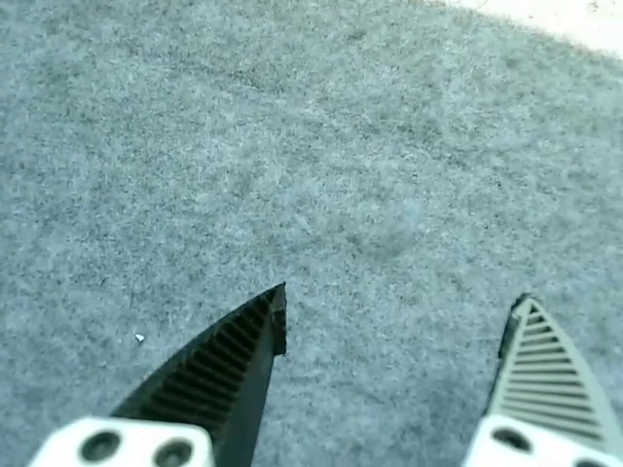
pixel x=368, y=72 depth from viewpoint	17.8 centimeters
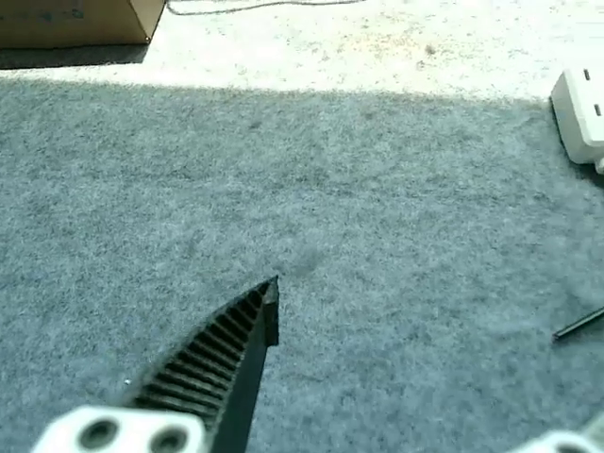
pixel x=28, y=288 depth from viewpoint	20.9 centimeters
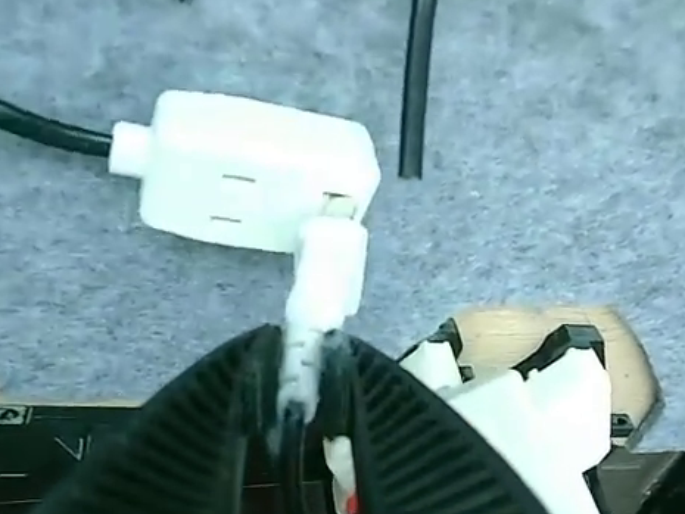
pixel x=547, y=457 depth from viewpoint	18.5 centimeters
